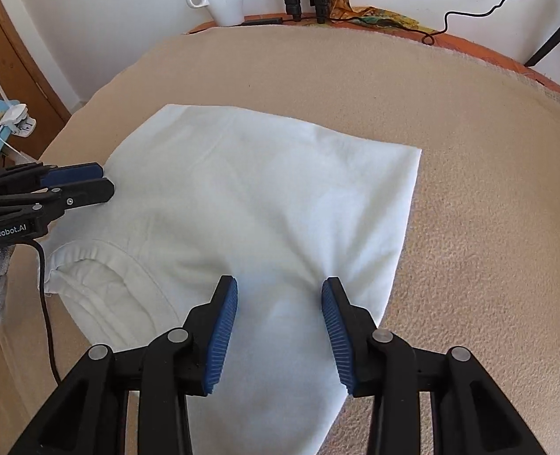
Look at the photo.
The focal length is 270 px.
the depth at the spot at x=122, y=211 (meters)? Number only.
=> 0.165
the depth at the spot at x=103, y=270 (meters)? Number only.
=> 0.143
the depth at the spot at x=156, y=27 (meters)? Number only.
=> 0.518
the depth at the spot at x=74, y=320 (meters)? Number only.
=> 0.129
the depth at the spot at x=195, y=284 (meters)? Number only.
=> 0.129
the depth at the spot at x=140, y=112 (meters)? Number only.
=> 0.250
